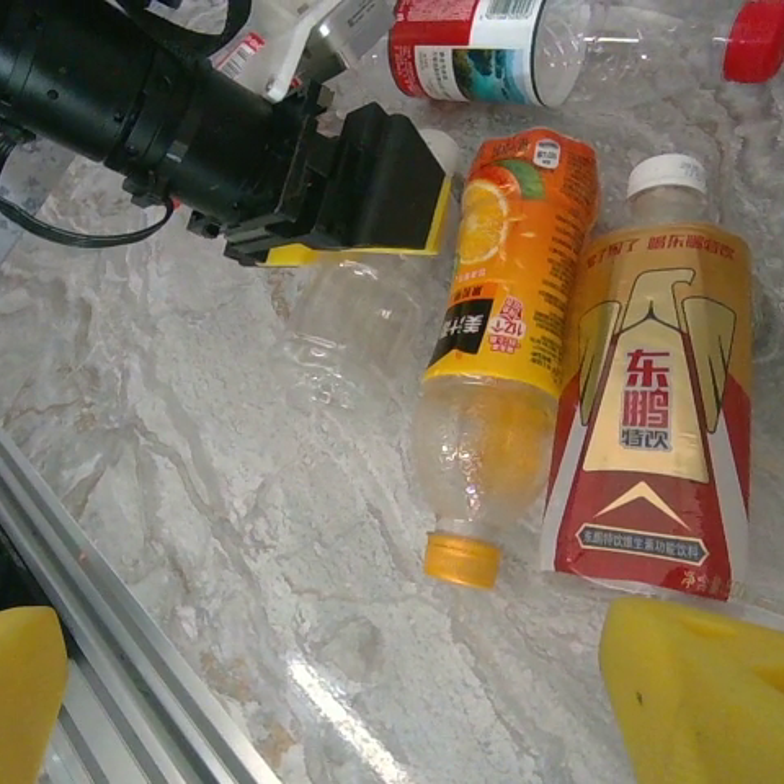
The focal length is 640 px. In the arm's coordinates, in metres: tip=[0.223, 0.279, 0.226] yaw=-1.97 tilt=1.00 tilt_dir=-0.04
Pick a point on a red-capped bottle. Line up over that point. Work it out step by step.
Red-capped bottle: at (520, 41)
Spot straight below the gripper: (582, 676)
Offset right in the picture ≈ 0.036 m, after correcting for the viewing angle (in raw pixels, the point is left of the landing spot)
Offset up in the picture ≈ 0.284 m
Picture right, in the arm's axes = (cos(yaw), sin(yaw)) = (cos(-1.97), sin(-1.97)) = (-0.389, -0.921)
Picture up, in the arm's axes = (-sin(yaw), cos(yaw)) = (0.921, -0.389)
Move = offset right * picture right + offset up * picture up = 0.036 * (-0.389, -0.921) + 0.284 * (0.921, -0.389) = (0.248, -0.144) m
Target = tip + move = (0.223, 0.279) + (0.248, -0.144) = (0.471, 0.135) m
Distance to move = sqrt(0.248^2 + (-0.144)^2) = 0.287 m
Lined up to begin with (within 0.02 m)? 0.287 >= 0.02, so no
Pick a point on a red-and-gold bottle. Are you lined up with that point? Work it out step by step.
Red-and-gold bottle: at (650, 425)
Spot straight below the gripper: (582, 676)
Offset right in the picture ≈ 0.047 m
Offset up in the picture ≈ 0.074 m
Picture right, in the arm's axes = (cos(yaw), sin(yaw)) = (cos(-1.97), sin(-1.97)) = (-0.389, -0.921)
Picture up, in the arm's axes = (-sin(yaw), cos(yaw)) = (0.921, -0.389)
Move = offset right * picture right + offset up * picture up = 0.047 * (-0.389, -0.921) + 0.074 * (0.921, -0.389) = (0.050, -0.072) m
Target = tip + move = (0.223, 0.279) + (0.050, -0.072) = (0.273, 0.207) m
Distance to move = sqrt(0.050^2 + (-0.072)^2) = 0.088 m
Lined up (within 0.02 m)? 0.088 >= 0.02, so no
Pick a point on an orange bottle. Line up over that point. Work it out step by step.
Orange bottle: at (512, 311)
Spot straight below the gripper: (582, 676)
Offset right in the picture ≈ 0.007 m, after correcting for the viewing angle (in raw pixels, the point is left of the landing spot)
Offset up in the picture ≈ 0.137 m
Picture right, in the arm's axes = (cos(yaw), sin(yaw)) = (cos(-1.97), sin(-1.97)) = (-0.389, -0.921)
Picture up, in the arm's axes = (-sin(yaw), cos(yaw)) = (0.921, -0.389)
Move = offset right * picture right + offset up * picture up = 0.007 * (-0.389, -0.921) + 0.137 * (0.921, -0.389) = (0.123, -0.060) m
Target = tip + move = (0.223, 0.279) + (0.123, -0.060) = (0.346, 0.219) m
Distance to move = sqrt(0.123^2 + (-0.060)^2) = 0.137 m
Lined up to begin with (within 0.02 m)? 0.137 >= 0.02, so no
